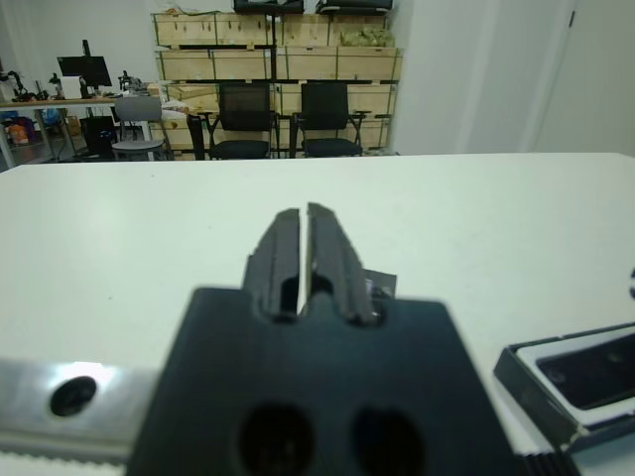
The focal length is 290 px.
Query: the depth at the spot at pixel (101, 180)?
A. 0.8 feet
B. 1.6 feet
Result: B
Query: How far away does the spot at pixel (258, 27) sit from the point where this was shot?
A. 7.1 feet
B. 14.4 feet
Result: A
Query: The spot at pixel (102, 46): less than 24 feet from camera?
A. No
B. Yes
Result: B
